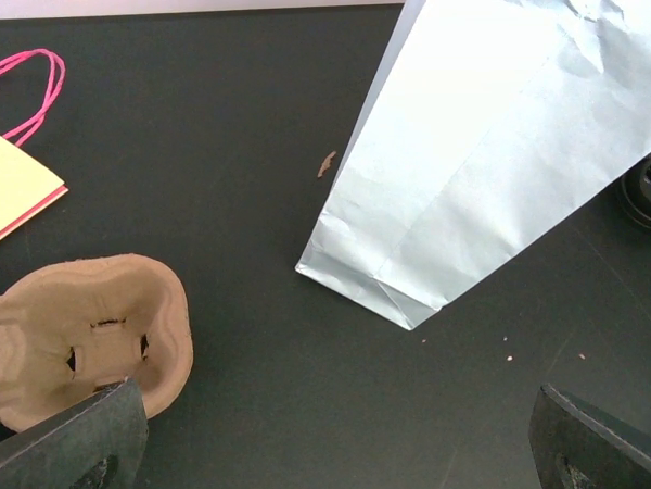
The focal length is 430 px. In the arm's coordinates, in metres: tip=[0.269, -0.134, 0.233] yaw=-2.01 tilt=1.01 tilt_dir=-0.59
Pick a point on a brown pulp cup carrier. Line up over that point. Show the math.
Brown pulp cup carrier: pixel (80, 326)
Where the gripper would land: (264, 481)
Gap right in the image: about -0.132 m
Gap up in the image: about 0.086 m
Image right, in the arm's axes = (cos(yaw), sin(yaw)) = (cos(-2.01), sin(-2.01)) = (-0.425, -0.905)
Image up, in the arm's axes = (-sin(yaw), cos(yaw)) = (0.905, -0.425)
Move = gap right * image right + gap up * image up = -0.132 * (-0.425, -0.905) + 0.086 * (0.905, -0.425) = (0.134, 0.083) m
New position = tip + move = (0.269, -0.134) + (0.134, 0.083) = (0.403, -0.051) m
Distance to move = sqrt(0.134^2 + 0.083^2) = 0.158 m
Lined up to begin with (within 0.02 m)? 0.158 >= 0.02, so no
